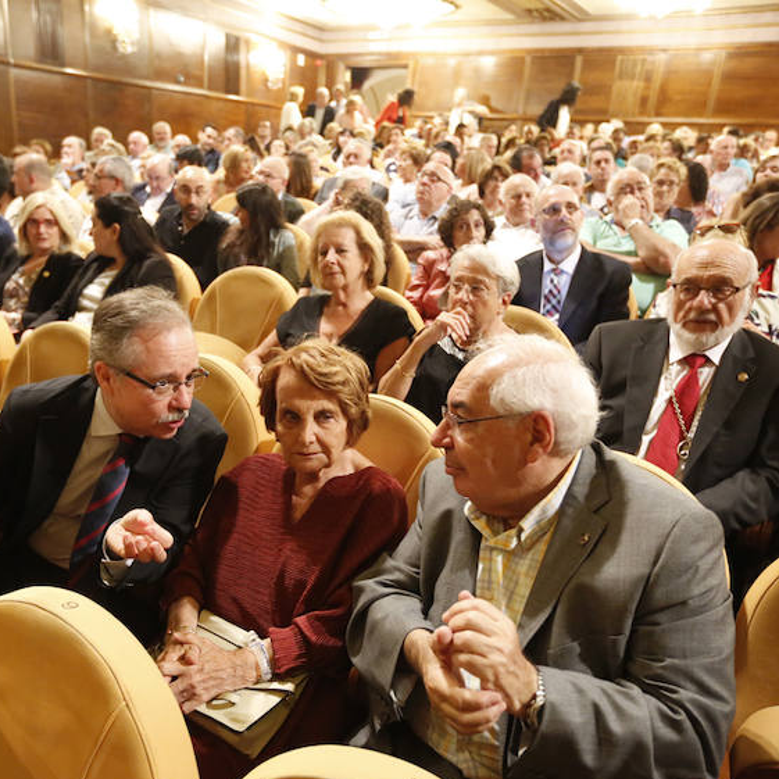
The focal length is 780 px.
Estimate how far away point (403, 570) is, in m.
1.193
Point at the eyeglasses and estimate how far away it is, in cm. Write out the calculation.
Pixel: (168, 383)
Opposite edges: (117, 371), (203, 382)
Size in the image = sqrt((203 - 117)**2 + (382 - 371)**2) = 87 px
Real size ~ 15.2 cm
Depth = focal length * real size / size in the image = 780 * 15.2 / 87 = 136.3 cm
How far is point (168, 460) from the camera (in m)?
1.411
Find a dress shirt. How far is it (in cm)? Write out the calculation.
Pixel: (507, 596)
Opposite edges: (454, 763), (576, 454)
Size in the image = sqrt((576 - 454)**2 + (763 - 454)**2) = 332 px
Real size ~ 45.5 cm
Depth = focal length * real size / size in the image = 780 * 45.5 / 332 = 106.9 cm
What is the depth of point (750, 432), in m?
1.503
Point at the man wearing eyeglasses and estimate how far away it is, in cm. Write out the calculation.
Pixel: (704, 393)
Opposite edges: (679, 257), (749, 585)
Size in the image = sqrt((749 - 679)**2 + (585 - 257)**2) = 335 px
Real size ~ 66.2 cm
Depth = focal length * real size / size in the image = 780 * 66.2 / 335 = 154.1 cm
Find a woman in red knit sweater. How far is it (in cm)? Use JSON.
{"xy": [282, 557], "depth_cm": 128.2}
